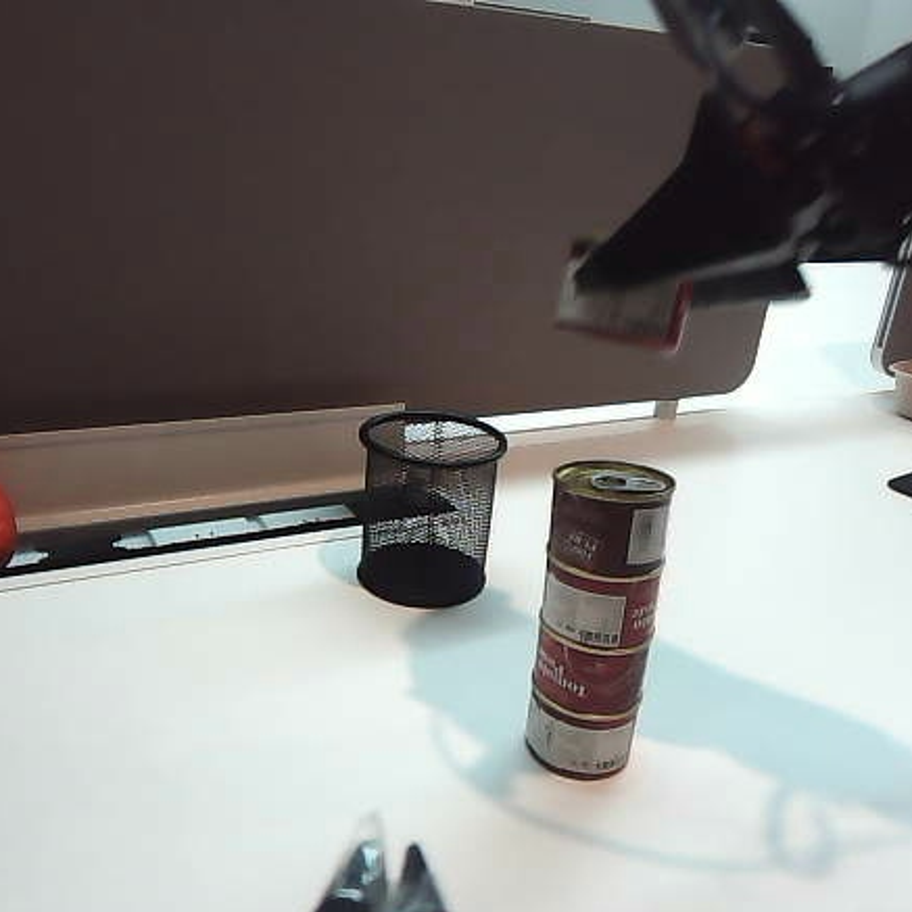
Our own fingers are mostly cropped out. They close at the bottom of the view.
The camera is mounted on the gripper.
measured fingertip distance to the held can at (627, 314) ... 0.310 m
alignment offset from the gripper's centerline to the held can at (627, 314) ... right 0.066 m / down 0.037 m
